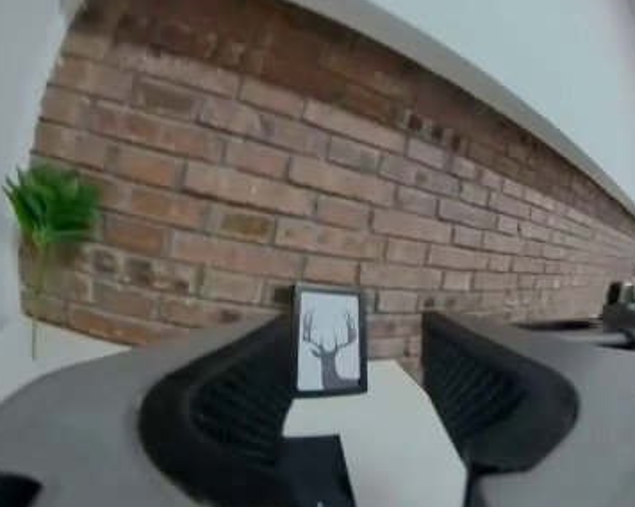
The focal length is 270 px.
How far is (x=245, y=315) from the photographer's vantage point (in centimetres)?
52.5

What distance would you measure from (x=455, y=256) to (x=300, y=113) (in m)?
0.516

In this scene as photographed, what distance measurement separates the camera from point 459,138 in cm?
56.6

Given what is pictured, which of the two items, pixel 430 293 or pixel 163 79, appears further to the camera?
pixel 430 293

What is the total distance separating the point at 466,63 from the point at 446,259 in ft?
1.526

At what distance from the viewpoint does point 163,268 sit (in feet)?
1.518

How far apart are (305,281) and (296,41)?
18.42 inches

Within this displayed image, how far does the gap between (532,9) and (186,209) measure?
2.881 ft

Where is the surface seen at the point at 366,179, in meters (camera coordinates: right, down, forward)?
(0.099, -0.149, 0.525)

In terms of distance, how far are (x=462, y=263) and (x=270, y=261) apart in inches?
19.40

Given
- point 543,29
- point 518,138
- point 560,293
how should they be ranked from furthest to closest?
point 560,293
point 518,138
point 543,29

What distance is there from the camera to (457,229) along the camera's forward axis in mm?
628

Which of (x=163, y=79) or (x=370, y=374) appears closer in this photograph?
(x=163, y=79)

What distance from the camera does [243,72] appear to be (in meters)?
0.404

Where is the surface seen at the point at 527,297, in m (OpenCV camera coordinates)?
(0.726, 0.196, 0.802)

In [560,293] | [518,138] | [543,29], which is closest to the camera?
[543,29]

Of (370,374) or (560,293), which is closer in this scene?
(370,374)

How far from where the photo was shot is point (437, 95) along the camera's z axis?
517 millimetres

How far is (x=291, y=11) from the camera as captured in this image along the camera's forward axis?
0.383 metres

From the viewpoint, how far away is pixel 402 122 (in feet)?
1.682

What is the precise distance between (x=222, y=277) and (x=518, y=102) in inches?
28.97

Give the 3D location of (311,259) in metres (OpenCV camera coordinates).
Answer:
(-0.012, 0.013, 0.534)

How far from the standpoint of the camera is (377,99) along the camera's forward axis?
483mm
